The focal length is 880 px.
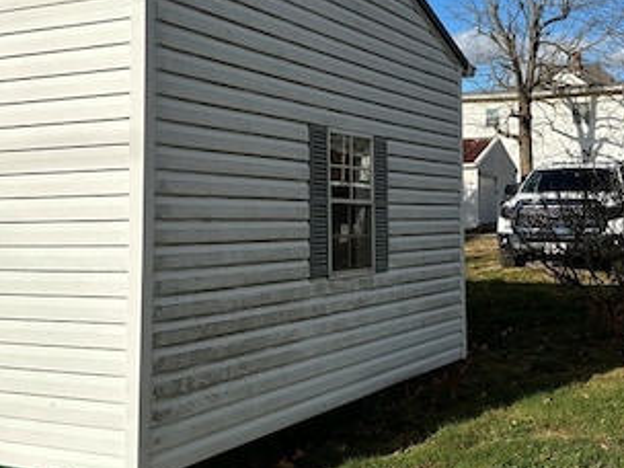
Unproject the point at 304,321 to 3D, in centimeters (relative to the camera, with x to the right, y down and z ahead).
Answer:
(-5, 61, 633)

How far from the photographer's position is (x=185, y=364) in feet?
16.7

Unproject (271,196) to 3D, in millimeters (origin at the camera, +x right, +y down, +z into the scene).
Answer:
(-267, -262, 5947)

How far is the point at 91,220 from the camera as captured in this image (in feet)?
16.0

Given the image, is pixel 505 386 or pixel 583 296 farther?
pixel 583 296

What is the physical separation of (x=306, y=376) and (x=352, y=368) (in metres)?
0.71

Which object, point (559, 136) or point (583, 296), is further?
point (559, 136)

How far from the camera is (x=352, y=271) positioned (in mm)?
6993

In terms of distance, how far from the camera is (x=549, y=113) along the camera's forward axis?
3262cm

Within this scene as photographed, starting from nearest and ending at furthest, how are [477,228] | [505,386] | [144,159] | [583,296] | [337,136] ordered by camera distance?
[144,159], [337,136], [505,386], [583,296], [477,228]

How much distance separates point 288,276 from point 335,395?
3.65 ft

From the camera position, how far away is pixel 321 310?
257 inches

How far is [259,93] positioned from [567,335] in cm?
601

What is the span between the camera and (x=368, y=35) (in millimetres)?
7178

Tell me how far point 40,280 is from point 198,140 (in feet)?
3.86

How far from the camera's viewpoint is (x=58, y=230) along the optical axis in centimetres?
501

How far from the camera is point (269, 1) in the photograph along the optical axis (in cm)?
584

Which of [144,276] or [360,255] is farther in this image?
[360,255]

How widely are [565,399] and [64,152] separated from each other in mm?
4620

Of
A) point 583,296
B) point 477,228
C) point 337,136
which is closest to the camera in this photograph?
point 337,136

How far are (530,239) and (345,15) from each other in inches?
240

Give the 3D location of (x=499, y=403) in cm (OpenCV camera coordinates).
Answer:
(158, 141, 746)

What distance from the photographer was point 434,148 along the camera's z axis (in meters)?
8.50
